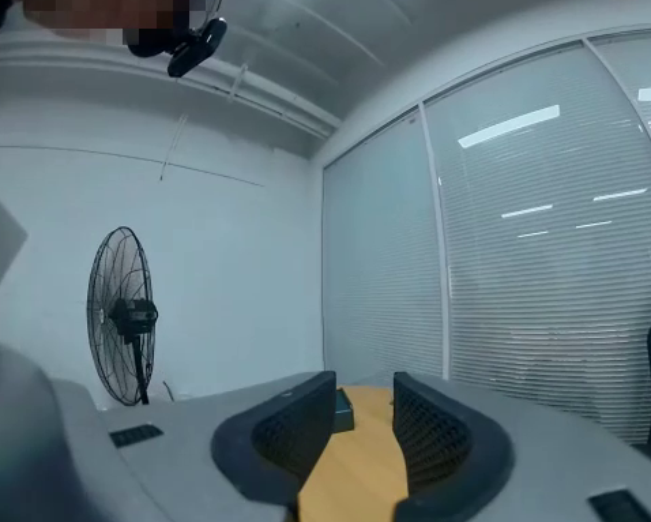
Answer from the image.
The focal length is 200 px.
[request] Is point (341, 449) out past 0.89 m from the camera? True or false?
[reply] false
[request] Point (376, 345) — depth? Answer in a sentence.
[reply] I'd estimate 1.26 m.
[request] How far back from the lens is point (301, 186)? Tell me briefly.
[reply] About 2.24 m from the camera.
